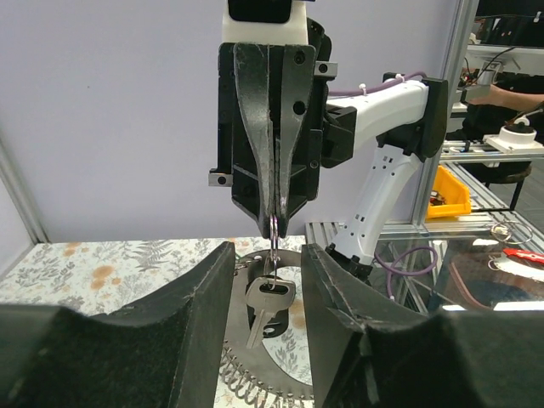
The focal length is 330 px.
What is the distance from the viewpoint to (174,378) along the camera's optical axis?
63 millimetres

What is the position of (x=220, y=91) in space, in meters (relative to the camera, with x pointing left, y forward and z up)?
(0.035, 0.214, 0.076)

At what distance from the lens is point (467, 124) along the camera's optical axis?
61.28 inches

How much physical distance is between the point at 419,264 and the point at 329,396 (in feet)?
2.452

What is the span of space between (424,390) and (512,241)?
95.1cm

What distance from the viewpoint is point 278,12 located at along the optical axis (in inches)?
8.19

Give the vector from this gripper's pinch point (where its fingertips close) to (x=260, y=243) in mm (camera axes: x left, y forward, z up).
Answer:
(30, 685, -70)

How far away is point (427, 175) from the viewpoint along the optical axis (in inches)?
31.86

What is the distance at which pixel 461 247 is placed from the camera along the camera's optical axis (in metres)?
0.797

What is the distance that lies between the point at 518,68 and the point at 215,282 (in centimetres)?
109.1

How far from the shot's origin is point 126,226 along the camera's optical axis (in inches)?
35.47

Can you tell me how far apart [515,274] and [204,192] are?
29.17 inches

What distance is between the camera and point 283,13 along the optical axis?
0.209 m

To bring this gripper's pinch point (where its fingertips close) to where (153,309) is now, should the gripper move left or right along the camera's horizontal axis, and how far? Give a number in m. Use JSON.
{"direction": "left", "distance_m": 0.023}

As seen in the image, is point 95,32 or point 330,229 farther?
point 330,229

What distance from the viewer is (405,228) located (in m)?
0.876

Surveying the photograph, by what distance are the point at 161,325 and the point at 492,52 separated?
1086 millimetres

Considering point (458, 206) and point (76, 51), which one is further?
point (458, 206)

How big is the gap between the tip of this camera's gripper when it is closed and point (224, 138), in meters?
0.110

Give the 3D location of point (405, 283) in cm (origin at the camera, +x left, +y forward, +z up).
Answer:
(-27.9, 70.1, -16.0)

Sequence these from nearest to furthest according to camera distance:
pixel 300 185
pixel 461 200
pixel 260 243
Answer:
pixel 300 185
pixel 260 243
pixel 461 200

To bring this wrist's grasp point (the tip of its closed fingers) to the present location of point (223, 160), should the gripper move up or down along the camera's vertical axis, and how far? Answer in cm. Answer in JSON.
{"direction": "up", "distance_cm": 5.3}

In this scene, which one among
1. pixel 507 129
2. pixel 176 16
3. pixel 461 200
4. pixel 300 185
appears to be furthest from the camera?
pixel 507 129

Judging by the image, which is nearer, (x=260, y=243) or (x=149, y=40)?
(x=149, y=40)

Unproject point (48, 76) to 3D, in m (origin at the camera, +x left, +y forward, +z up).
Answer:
(0.485, 0.703, 0.285)

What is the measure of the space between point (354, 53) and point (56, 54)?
2.038 ft

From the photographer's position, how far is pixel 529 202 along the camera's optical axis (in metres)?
2.193
